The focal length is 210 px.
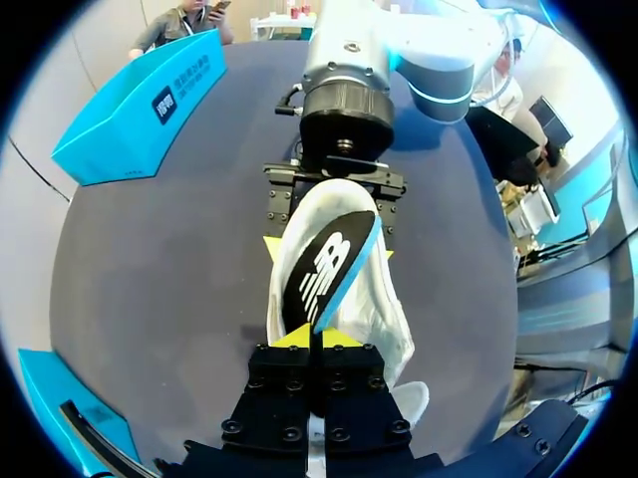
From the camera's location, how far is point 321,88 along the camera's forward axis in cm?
11.2

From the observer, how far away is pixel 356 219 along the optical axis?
0.121 meters

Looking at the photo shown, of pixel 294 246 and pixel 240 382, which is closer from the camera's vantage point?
pixel 294 246

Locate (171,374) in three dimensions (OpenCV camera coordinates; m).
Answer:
(-0.177, 0.160, 0.173)

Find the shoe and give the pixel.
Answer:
(384, 319)

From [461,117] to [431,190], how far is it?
134mm

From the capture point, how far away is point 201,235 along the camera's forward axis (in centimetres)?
23.4

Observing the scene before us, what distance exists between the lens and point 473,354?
209 mm

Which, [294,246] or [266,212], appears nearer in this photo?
[294,246]

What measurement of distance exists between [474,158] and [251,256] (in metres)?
0.467

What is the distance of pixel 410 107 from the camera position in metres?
0.363

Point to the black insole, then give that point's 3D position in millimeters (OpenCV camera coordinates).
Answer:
[323,274], at (3, 17, 117)

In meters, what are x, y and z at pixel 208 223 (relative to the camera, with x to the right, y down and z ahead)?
(-0.136, -0.025, 0.240)

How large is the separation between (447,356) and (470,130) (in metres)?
0.511

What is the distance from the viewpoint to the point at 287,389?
0.063 meters

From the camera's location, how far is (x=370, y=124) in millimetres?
112

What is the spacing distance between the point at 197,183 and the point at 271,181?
0.149 meters

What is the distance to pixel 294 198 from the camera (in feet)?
0.652

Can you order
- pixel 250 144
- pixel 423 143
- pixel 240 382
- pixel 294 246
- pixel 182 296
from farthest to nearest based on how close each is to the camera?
pixel 423 143 > pixel 250 144 > pixel 182 296 > pixel 240 382 > pixel 294 246
